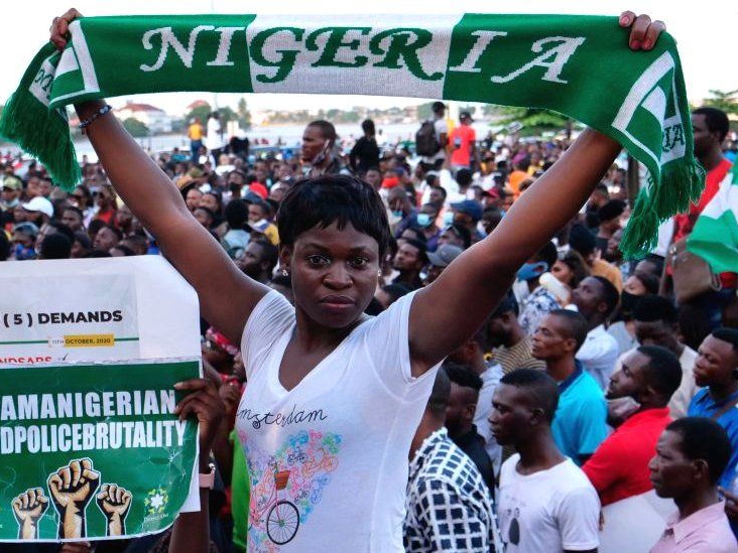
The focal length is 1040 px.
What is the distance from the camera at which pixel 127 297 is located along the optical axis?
222 centimetres

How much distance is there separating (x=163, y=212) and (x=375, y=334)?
0.65 m

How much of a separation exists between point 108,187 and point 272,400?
36.5ft

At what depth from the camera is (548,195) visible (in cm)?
208

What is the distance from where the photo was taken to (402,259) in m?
7.51

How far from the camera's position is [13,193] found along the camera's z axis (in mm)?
15064

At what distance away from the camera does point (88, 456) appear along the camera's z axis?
2254 mm

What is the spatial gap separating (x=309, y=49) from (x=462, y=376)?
2289mm

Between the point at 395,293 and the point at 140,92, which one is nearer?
the point at 140,92

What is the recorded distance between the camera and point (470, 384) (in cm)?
437

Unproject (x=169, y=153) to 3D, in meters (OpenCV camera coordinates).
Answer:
(-5.59, -3.45, 29.03)

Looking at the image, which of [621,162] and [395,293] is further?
[621,162]

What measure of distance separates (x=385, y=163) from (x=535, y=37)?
14354 millimetres

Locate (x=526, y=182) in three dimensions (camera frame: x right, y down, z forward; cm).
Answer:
(196, -117, 1302)

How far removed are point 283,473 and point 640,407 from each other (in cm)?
298

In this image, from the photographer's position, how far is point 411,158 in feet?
84.4

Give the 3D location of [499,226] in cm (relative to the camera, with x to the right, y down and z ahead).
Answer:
(26, -10, 209)

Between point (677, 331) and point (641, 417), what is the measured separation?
167 cm

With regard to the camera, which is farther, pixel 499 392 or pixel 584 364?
pixel 584 364

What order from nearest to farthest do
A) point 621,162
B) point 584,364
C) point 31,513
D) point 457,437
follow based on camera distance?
1. point 31,513
2. point 457,437
3. point 584,364
4. point 621,162

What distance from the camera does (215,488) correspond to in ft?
13.5

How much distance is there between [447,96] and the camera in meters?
2.34

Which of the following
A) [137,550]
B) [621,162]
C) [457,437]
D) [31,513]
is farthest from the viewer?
[621,162]
